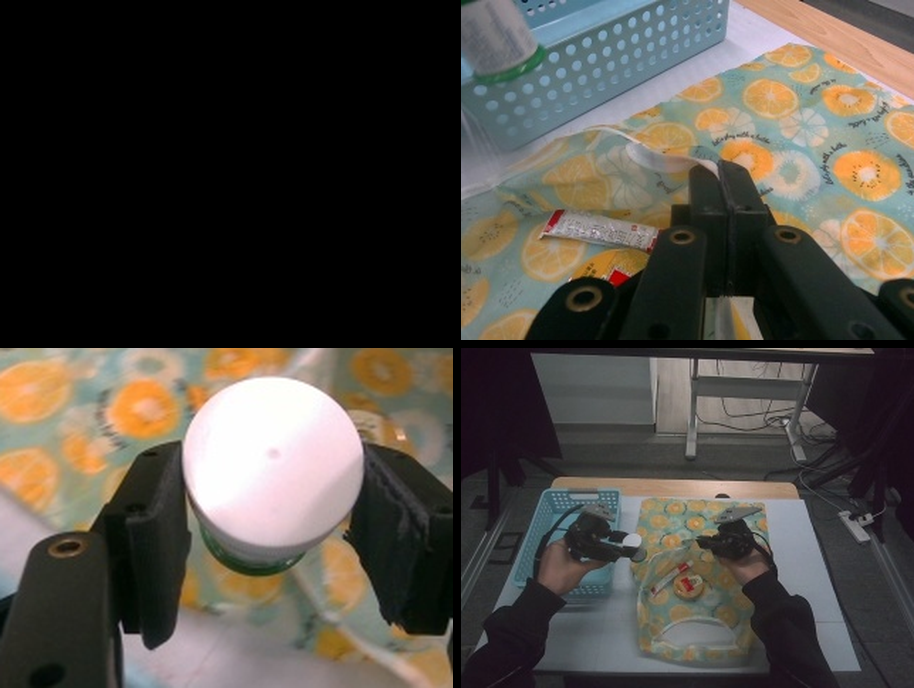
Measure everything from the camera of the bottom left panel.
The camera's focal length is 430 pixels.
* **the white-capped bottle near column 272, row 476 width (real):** 3.8 centimeters
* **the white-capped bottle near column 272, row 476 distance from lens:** 8.7 centimeters
